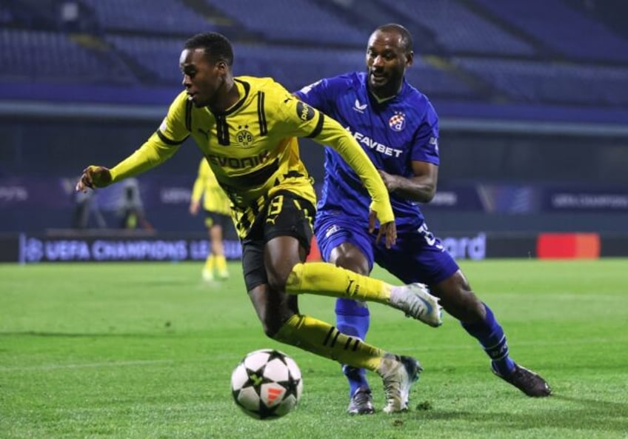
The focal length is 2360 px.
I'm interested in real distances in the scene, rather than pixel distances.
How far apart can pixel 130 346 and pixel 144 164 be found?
26.5ft

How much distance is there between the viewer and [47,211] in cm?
5953

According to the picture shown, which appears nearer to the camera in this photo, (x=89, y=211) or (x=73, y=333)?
(x=73, y=333)

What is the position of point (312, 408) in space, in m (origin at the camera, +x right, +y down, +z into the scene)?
(-0.01, 1.07, 13.34)

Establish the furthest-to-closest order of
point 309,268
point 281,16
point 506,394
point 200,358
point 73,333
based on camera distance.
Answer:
point 281,16
point 73,333
point 200,358
point 506,394
point 309,268

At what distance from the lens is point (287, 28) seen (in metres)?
73.0

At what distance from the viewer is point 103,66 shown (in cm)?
6475

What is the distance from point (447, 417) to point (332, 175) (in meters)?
2.23

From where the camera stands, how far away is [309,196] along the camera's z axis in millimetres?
13062

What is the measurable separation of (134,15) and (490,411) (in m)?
57.3

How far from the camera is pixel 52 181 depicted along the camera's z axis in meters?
59.5

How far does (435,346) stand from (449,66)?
55761mm

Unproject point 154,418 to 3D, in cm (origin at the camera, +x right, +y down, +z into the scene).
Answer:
(-85, 106, 1248)

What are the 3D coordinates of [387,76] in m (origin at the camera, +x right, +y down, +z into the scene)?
(0.43, -0.84, 13.77)

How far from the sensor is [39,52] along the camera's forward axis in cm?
6431

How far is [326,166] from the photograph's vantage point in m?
14.4

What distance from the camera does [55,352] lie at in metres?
20.0

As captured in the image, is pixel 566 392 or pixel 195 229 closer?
pixel 566 392

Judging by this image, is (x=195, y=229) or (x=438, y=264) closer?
(x=438, y=264)

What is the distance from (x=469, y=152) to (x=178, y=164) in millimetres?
11845

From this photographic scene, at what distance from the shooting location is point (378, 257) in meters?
14.0

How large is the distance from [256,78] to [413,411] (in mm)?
2047

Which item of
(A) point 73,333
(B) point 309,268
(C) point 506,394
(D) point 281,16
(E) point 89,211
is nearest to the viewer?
(B) point 309,268
